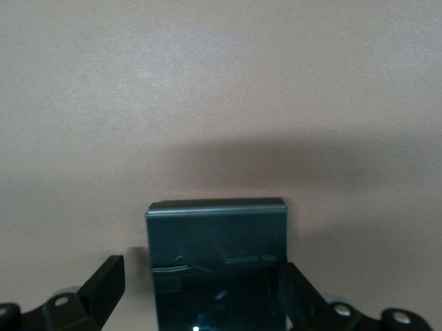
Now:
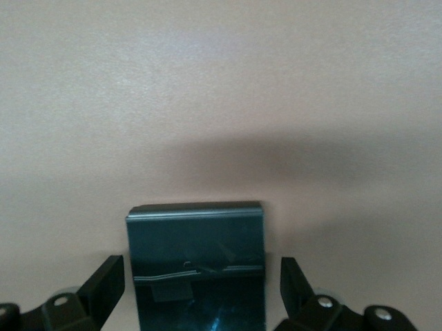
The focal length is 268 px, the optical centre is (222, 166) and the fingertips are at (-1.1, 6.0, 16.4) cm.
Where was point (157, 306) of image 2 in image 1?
[176, 304]
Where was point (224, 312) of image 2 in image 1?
[242, 311]
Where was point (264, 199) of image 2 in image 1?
[286, 196]
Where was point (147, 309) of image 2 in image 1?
[165, 307]
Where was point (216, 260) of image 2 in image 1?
[236, 257]
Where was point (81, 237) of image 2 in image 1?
[99, 232]
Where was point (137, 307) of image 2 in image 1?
[156, 305]
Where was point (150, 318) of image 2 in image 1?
[169, 317]
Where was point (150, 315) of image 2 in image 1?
[169, 313]
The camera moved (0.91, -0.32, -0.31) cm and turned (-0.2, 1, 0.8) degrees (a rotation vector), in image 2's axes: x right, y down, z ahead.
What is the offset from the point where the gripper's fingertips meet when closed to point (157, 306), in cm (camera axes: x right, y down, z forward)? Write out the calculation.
Match in image 1: (176, 304)
Lens distortion: small
Corrected for the turn = (176, 304) rotated by (0.2, -1, -0.8) degrees = (173, 304)
Disparity in x = 173 - 157 = 16 px
Pixels from centre = 173 - 222 = -49 px
Depth = (focal length · move right - pixels from centre · move ahead) / disparity = (268 · 0.91 - (-49) · (-0.31)) / 16 = (243.88 - 15.19) / 16 = 228.69 / 16 = 14.3 cm
Right of the camera = (x - centre x) · depth / focal length = (157 - 222) · 14.3 / 268 = -3.5 cm
Down from the camera = (y - centre y) · depth / focal length = (306 - 166) · 14.3 / 268 = 7.5 cm
Offset = (right, down, depth) - fingertips = (-3.5, 7.5, 14.3) - (-1.1, 6.0, 16.4) = (-2.4, 1.5, -2.1) cm
Would the fingertips close on that exact spot? maybe
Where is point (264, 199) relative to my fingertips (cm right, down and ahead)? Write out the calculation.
Match in image 1: (286, 196)
Lens distortion: small
Corrected for the turn = (286, 196) rotated by (0.2, -1, -0.8) degrees = (281, 194)
Disparity in x = 281 - 264 = 17 px
Pixels from centre = 281 - 222 = 59 px
Depth = (focal length · move right - pixels from centre · move ahead) / disparity = (268 · 0.91 - 59 · (-0.31)) / 17 = (243.88 - (-18.29)) / 17 = 262.17 / 17 = 15.4 cm
Right of the camera = (x - centre x) · depth / focal length = (264 - 222) · 15.4 / 268 = 2.4 cm
Down from the camera = (y - centre y) · depth / focal length = (199 - 166) · 15.4 / 268 = 1.9 cm
Offset = (right, down, depth) - fingertips = (2.4, 1.9, 15.4) - (-1.1, 6.0, 16.4) = (3.5, -4.1, -1.0) cm
Would the fingertips close on that exact spot? no
